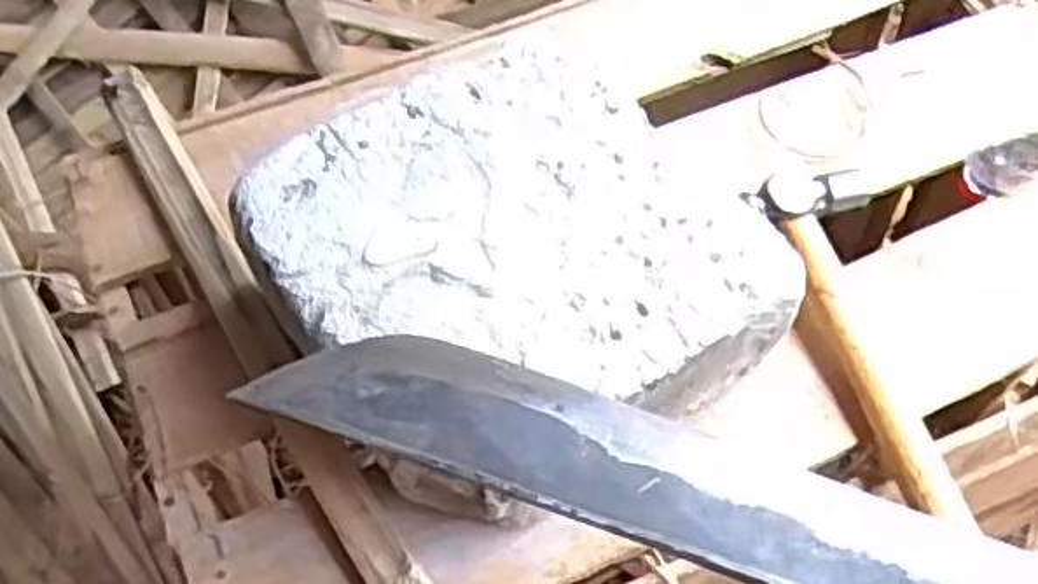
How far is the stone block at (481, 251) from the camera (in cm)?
46.9
